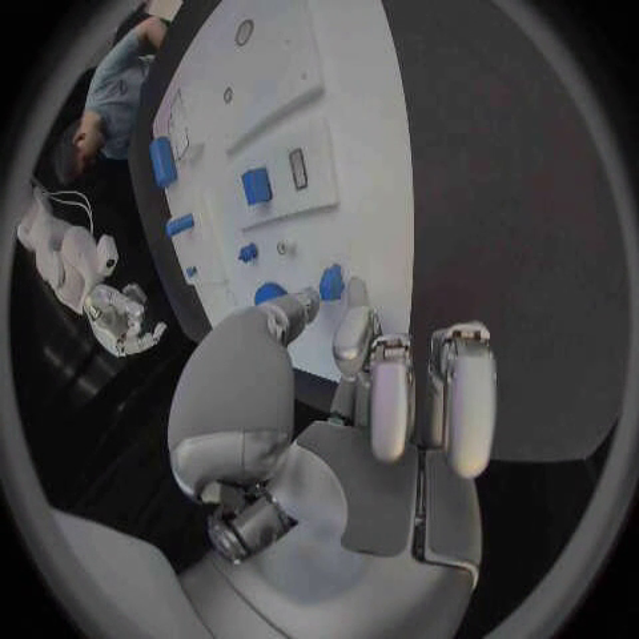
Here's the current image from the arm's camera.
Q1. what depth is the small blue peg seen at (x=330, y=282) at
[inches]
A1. 5.3

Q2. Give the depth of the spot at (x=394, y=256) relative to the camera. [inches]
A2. 4.7

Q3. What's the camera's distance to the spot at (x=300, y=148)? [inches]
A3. 4.2

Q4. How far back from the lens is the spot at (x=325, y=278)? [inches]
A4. 5.3

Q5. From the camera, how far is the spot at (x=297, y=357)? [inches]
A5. 9.3

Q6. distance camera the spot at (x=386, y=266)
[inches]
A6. 5.0

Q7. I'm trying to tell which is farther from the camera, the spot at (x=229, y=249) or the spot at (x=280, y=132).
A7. spot at (x=229, y=249)

